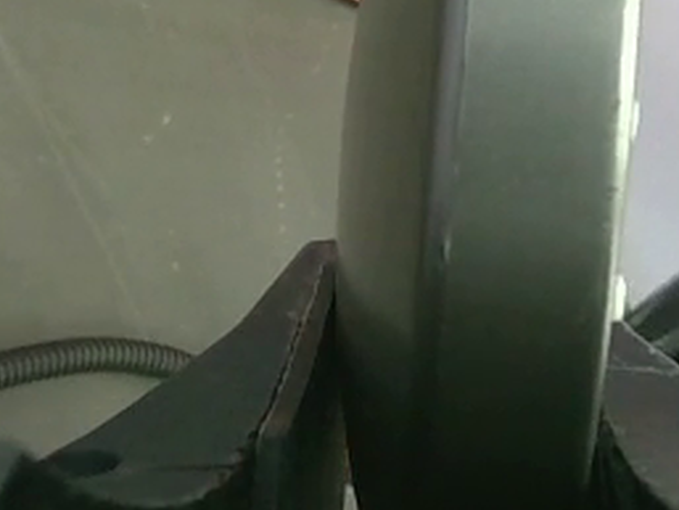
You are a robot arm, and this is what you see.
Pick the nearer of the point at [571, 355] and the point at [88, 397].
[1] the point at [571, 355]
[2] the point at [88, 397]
[1] the point at [571, 355]

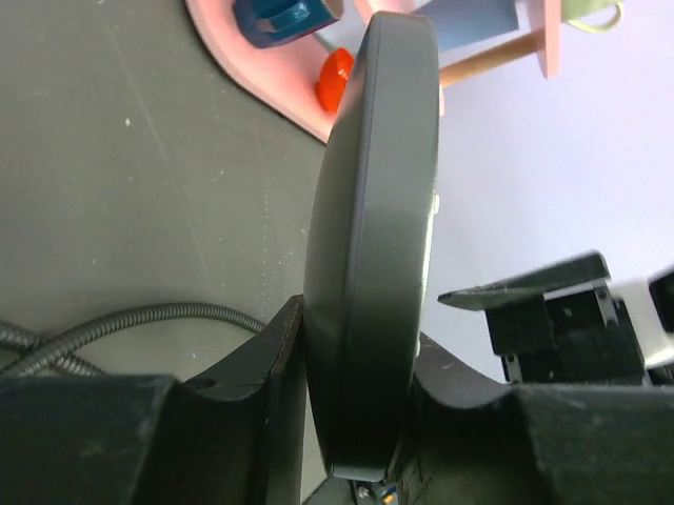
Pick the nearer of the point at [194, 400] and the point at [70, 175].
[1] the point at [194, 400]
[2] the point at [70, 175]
[1] the point at [194, 400]

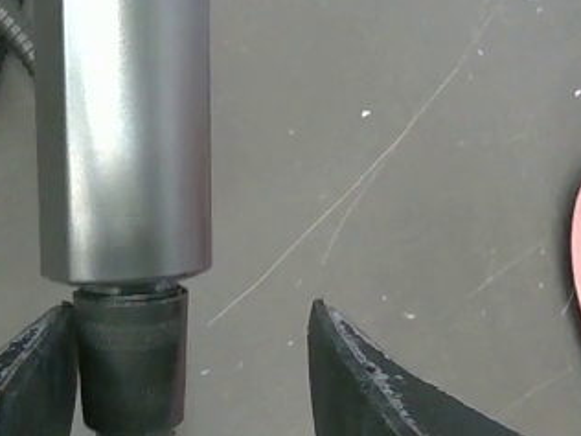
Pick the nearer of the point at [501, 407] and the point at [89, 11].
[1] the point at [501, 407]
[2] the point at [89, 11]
[2] the point at [89, 11]

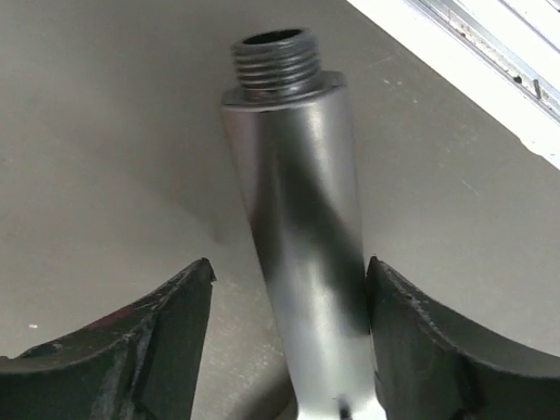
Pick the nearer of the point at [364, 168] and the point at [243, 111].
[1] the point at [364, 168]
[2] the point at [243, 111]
[2] the point at [243, 111]

